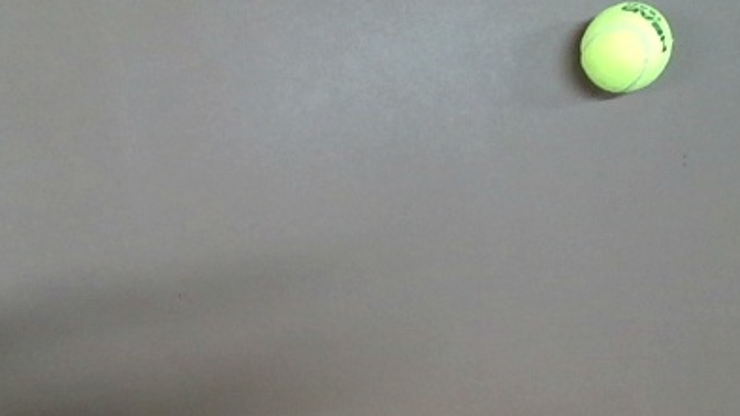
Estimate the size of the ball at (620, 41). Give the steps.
Real size ≈ 6.6 cm
Edge pixels: (596, 17), (656, 77)
Size in pixels = √((656 - 596)² + (77 - 17)²) = 85 px
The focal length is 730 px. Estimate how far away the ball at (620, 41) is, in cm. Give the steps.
Distance from the camera = focal length · real size / size in pixels = 730 · 6.6 / 85 = 56.7 cm
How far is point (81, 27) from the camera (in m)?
0.582
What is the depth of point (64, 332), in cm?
63.7
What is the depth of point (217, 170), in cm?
61.0
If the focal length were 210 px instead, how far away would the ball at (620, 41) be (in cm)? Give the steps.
Distance from the camera = focal length · real size / size in pixels = 210 · 6.6 / 85 = 16.3 cm
